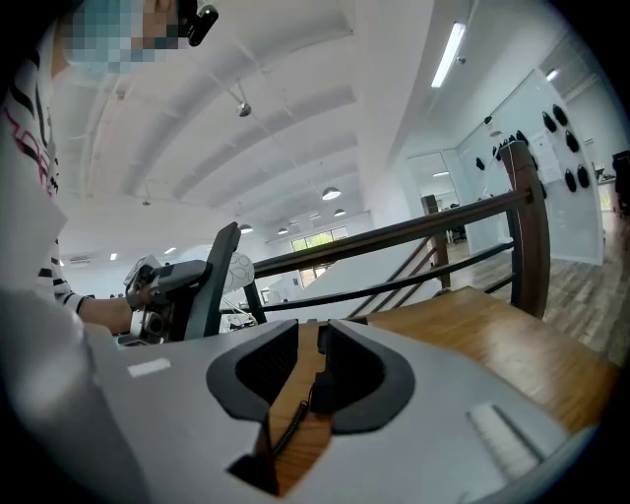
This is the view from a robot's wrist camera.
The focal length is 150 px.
Which one is less deep in the scene, the point at 398,207 or the point at 386,147?
A. the point at 398,207
B. the point at 386,147
B

In the actual world, the point at 253,136 is how far from the point at 386,147?
A. 293 centimeters
B. 136 centimeters
C. 632 centimeters
A

Which has more distance from the camera: the point at 196,304 or the point at 372,302?
A. the point at 372,302
B. the point at 196,304
A

Is the point at 179,190 nearer to the camera than the point at 253,136, or the other way round?
A. the point at 253,136
B. the point at 179,190
A

how far the point at 316,181 from the point at 196,304
A. 314 centimeters
B. 596 centimeters
B

At what distance from the camera does the point at 316,181 appear?
A. 68 centimeters
B. 274 centimeters
C. 137 centimeters
D. 547 centimeters
D

Please compute the straight-line distance between the point at 179,190 and the point at 372,302.
A. 870 centimeters
B. 1246 centimeters
C. 607 centimeters
D. 1786 centimeters
C

